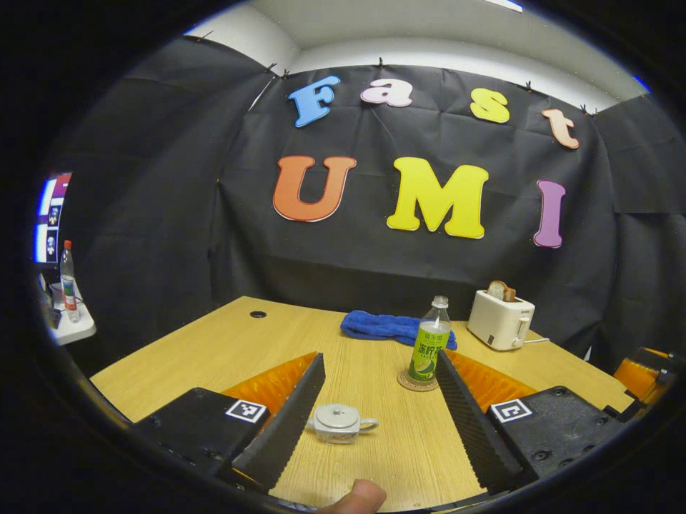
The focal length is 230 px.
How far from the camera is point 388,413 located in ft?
0.934

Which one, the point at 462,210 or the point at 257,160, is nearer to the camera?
the point at 462,210

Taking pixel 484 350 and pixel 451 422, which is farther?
pixel 484 350

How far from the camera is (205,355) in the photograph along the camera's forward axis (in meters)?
0.388

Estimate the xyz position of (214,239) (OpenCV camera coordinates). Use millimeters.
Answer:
(-543, -84, 844)

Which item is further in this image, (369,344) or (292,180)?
(292,180)

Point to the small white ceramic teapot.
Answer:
(339, 422)

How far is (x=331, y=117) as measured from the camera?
81.7 centimetres

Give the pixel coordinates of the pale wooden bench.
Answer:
(209, 350)

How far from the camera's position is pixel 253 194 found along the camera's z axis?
83.8 cm

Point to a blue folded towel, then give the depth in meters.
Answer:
(380, 326), 0.602 meters

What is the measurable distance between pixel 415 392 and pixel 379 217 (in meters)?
0.602

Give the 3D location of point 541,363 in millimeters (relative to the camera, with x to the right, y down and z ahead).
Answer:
(510, 325, 366)

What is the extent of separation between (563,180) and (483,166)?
0.377 meters

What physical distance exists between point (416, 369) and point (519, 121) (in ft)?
3.694

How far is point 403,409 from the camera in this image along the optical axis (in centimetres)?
29.5

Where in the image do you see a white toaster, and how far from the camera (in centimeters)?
[499,321], 47.0 centimeters

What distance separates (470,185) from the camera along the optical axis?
2.192ft

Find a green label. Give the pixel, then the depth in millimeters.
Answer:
(431, 341), 346 millimeters

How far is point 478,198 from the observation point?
0.661 meters

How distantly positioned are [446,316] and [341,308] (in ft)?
1.550

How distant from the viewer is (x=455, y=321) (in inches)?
27.70

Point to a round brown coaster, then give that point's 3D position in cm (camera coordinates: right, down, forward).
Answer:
[414,385], at (12.9, 28.4, 36.2)
